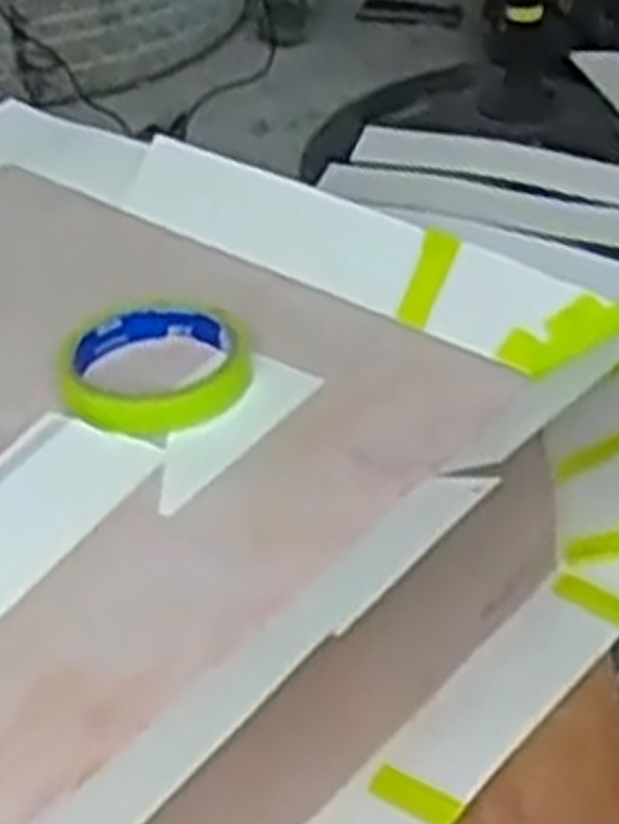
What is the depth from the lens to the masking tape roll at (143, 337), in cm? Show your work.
Edges: (59, 372), (252, 372)
Physical size across the line of sight ~ 9.2 cm
Size in the image = 252 - 59 = 193 px
Focal length ~ 1450 px
Depth = focal length * physical size / size in the image = 1450 * 9.2 / 193 = 69.1 cm
